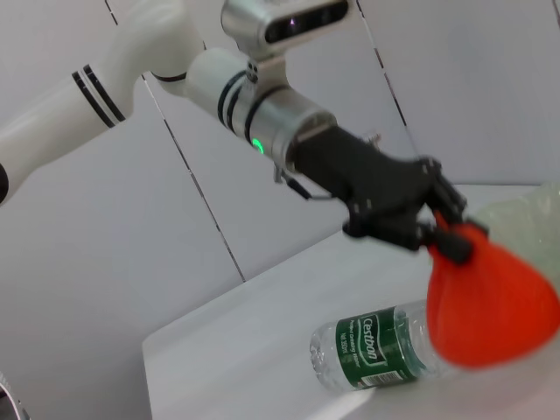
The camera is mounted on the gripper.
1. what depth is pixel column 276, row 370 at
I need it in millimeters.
It's about 572 millimeters away.
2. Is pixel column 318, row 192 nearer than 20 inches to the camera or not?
No.
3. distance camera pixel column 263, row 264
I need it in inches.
That's 38.2 inches.
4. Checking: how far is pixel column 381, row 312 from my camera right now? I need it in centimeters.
About 45.4 centimeters.
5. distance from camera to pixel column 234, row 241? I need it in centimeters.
Approximately 94.9 centimeters.
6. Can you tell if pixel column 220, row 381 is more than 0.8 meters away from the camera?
No.
